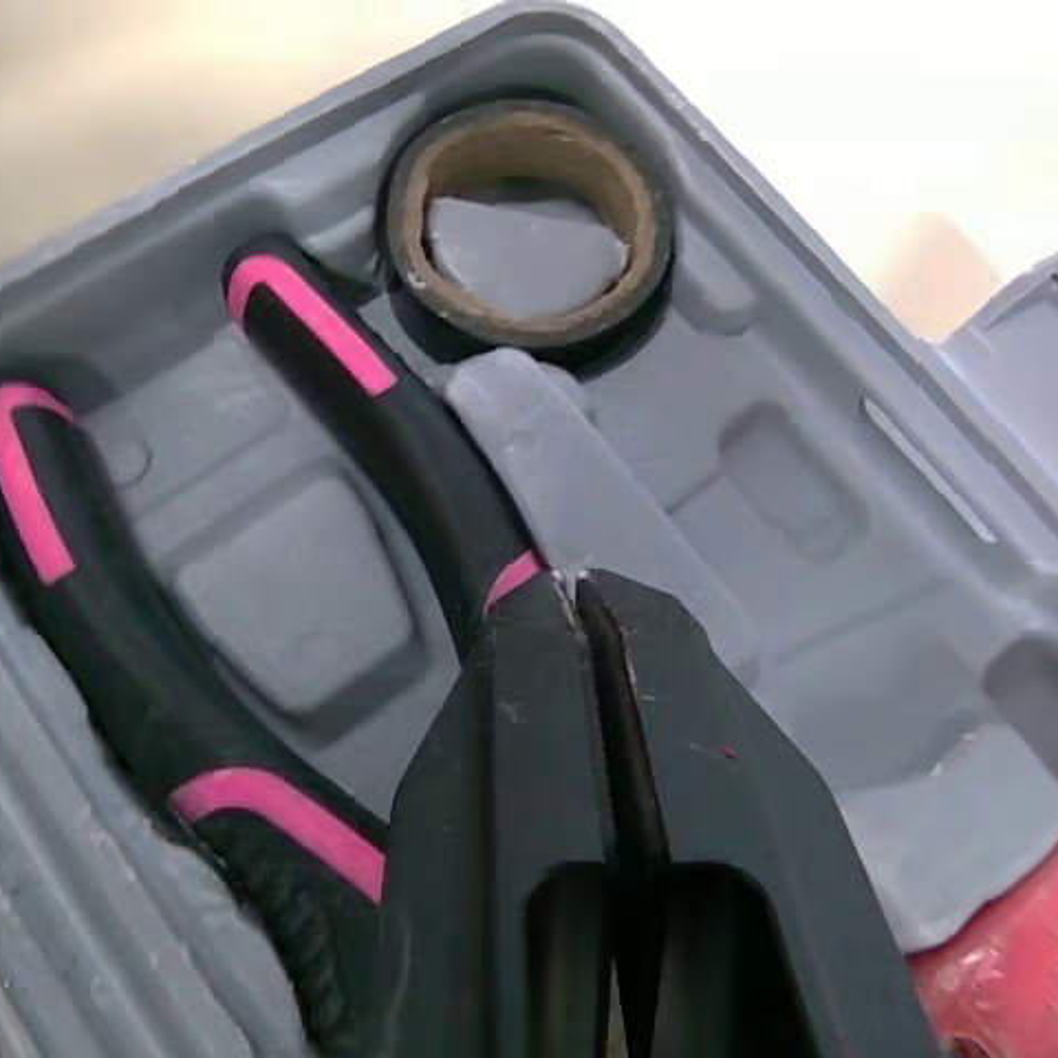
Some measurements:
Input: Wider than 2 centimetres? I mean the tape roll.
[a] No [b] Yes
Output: [b] Yes
